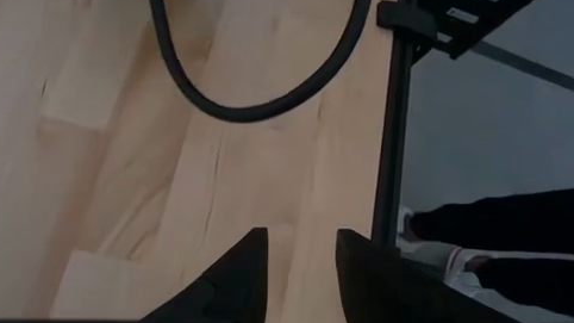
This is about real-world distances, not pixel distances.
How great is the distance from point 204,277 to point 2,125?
23.9 cm

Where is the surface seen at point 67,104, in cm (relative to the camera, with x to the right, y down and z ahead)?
(-14.8, -3.9, 25.5)

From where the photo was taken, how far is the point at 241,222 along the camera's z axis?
26.7 centimetres

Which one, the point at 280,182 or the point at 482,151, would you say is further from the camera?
the point at 482,151

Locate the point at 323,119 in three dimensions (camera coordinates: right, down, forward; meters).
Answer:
(0.029, -0.033, 0.314)

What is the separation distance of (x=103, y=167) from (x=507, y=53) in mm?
1568

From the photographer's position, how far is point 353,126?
32.1cm

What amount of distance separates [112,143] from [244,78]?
11.0 centimetres

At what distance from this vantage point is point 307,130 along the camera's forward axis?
1.008 ft

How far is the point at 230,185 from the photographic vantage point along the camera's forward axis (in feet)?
0.896

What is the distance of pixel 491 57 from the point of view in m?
1.424

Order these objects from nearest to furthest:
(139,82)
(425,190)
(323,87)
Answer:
1. (139,82)
2. (323,87)
3. (425,190)

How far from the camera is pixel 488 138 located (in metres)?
1.303

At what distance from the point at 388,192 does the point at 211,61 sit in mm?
174

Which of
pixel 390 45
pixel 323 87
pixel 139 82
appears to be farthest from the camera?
pixel 390 45

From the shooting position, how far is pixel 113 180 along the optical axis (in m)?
0.249

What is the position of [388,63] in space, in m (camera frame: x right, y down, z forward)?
(0.091, -0.087, 0.354)

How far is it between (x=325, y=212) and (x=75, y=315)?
7.01 inches

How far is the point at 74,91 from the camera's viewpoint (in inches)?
10.20

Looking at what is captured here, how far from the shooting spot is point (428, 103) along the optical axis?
1.272 metres

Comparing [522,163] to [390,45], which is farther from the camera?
[522,163]

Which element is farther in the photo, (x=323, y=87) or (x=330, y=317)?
(x=323, y=87)

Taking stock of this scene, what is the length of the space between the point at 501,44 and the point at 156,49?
1.499m
